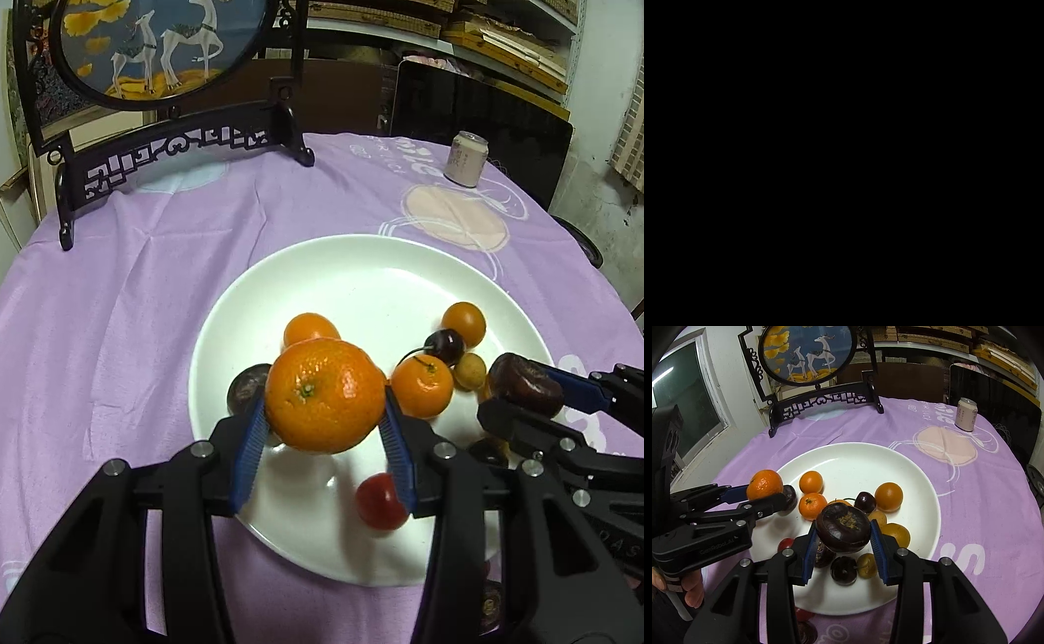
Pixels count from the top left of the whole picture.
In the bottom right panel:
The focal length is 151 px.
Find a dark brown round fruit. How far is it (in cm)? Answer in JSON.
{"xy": [843, 528], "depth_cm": 10.0}
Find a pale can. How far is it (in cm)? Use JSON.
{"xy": [966, 414], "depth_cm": 27.9}
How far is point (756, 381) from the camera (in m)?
0.348
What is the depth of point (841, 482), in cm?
24.3
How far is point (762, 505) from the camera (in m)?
0.119
